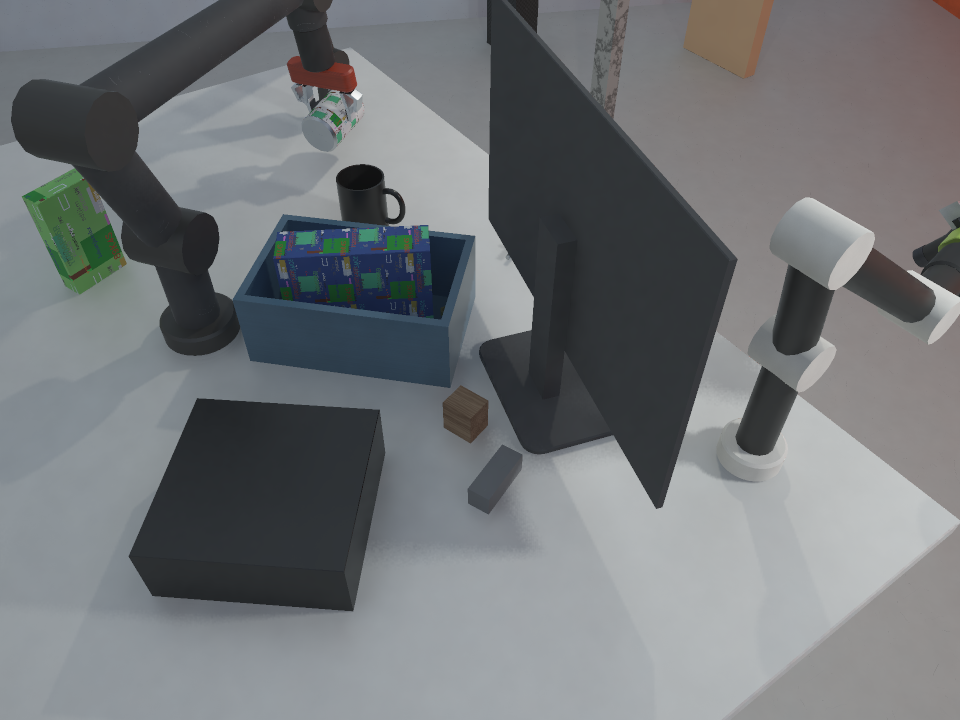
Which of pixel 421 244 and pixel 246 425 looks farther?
pixel 421 244

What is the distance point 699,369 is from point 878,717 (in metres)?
1.316

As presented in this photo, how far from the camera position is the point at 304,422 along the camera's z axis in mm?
971

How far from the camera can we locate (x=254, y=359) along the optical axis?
1.163m

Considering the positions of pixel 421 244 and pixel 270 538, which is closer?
pixel 270 538

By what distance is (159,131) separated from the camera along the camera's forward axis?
1.615 m

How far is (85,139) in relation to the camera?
0.830m

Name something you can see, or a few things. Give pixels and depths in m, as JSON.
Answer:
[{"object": "block", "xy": [465, 414], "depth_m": 1.030}]

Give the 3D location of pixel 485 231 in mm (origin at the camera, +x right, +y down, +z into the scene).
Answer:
(10, -224, 1387)

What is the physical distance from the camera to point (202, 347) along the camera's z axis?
1.159 meters

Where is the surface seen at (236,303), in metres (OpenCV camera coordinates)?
(-0.332, -0.077, 1.084)

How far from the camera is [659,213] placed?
2.355 feet

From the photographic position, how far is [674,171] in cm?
303.0

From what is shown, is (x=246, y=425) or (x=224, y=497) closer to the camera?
(x=224, y=497)

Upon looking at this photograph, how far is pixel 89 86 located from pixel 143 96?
6.2cm

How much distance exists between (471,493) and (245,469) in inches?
10.62

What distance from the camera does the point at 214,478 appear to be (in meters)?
0.913

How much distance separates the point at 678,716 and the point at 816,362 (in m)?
0.404
